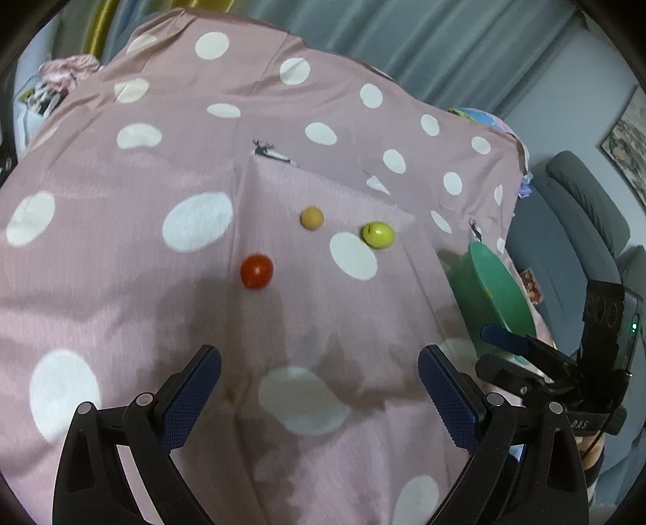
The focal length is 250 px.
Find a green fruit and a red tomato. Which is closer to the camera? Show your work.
Green fruit: at (378, 234), depth: about 30.8 cm
Red tomato: at (256, 270), depth: about 19.4 cm
Comparison: 19.4 < 30.8
Answer: red tomato
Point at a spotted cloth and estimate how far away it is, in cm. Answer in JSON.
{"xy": [137, 203], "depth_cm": 18.6}
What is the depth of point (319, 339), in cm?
21.1
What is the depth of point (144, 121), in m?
0.248
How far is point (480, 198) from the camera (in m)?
0.603
